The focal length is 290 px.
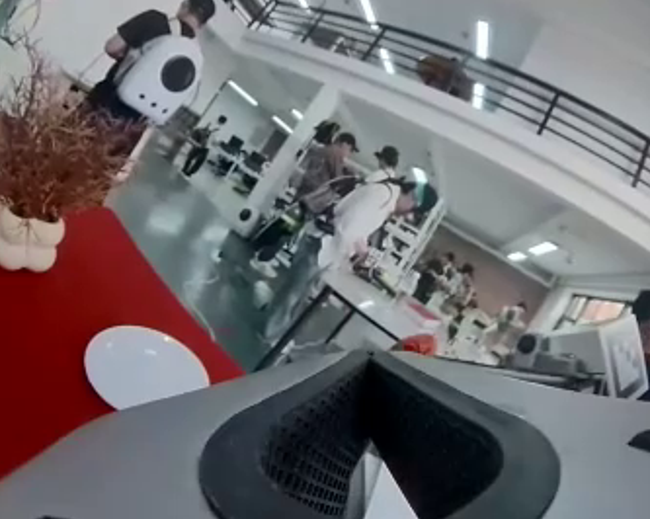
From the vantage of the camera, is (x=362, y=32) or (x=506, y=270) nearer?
(x=362, y=32)

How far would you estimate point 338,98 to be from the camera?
11.759 feet

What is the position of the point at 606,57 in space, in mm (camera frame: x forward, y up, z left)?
(2237, 2512, -3635)

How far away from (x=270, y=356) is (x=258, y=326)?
2.091ft

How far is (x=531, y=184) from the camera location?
267.8 centimetres

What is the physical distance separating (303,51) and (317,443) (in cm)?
472.0

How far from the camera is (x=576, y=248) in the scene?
12.269 feet

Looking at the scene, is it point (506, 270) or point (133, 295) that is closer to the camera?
point (133, 295)

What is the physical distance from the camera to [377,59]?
3714mm

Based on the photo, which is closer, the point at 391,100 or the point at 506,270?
the point at 391,100

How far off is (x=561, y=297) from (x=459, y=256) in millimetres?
2148

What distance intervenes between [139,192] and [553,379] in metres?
3.54

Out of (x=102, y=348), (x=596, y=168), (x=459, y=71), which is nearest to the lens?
(x=102, y=348)

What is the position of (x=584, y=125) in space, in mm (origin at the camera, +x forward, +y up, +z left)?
(2449, 1481, -3043)

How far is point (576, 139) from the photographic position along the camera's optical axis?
8.228ft

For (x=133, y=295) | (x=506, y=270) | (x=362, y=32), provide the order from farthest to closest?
(x=506, y=270), (x=362, y=32), (x=133, y=295)

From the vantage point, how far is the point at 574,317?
14.442ft

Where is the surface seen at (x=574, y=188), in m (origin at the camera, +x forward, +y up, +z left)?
(2.399, 0.668, -2.618)

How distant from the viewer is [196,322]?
1.645 feet

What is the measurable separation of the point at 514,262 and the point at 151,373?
5.90 m

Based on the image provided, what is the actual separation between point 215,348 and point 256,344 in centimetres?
154.0

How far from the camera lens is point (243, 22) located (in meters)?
4.09

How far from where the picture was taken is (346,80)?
344.2 cm
